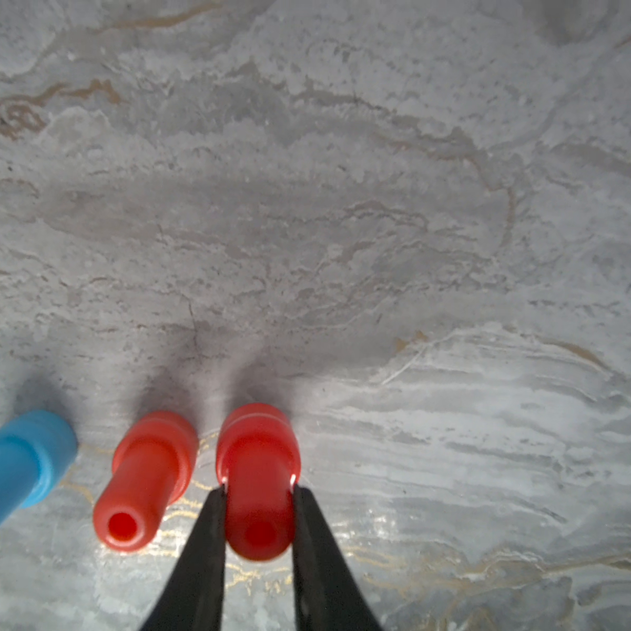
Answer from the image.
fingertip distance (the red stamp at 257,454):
0.014 metres
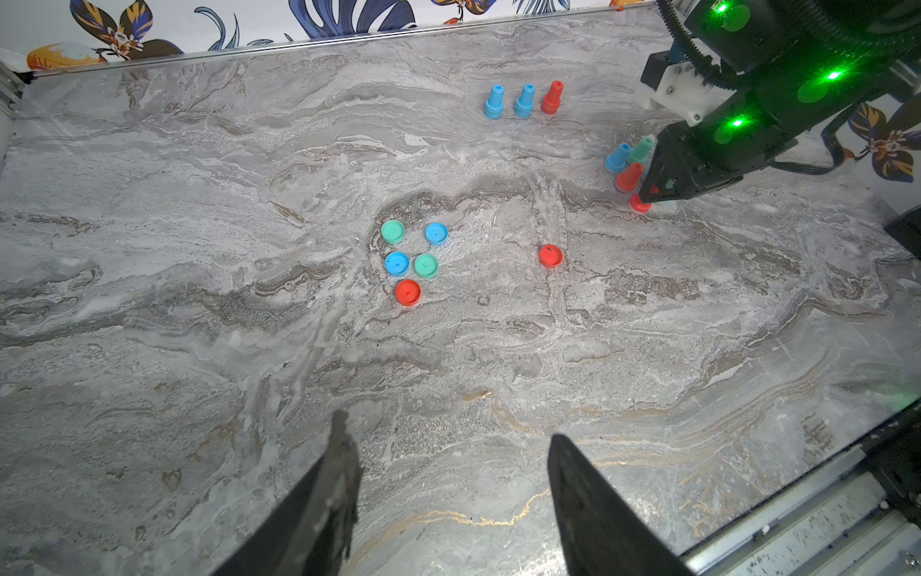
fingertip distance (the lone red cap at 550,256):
0.312 metres
